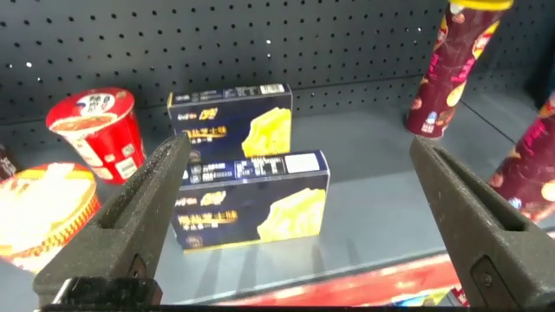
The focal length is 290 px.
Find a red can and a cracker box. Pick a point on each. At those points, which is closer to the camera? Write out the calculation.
Red can: pixel (91, 118), depth: about 32.9 cm
Cracker box: pixel (251, 199), depth: about 27.6 cm
Comparison: 27.6 < 32.9
Closer to the camera: cracker box
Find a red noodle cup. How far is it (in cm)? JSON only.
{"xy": [523, 178], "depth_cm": 30.6}
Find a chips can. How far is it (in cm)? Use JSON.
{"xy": [48, 199], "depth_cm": 24.3}
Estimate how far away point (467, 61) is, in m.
0.38
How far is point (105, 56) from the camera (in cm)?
38.0
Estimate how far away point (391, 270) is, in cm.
30.9
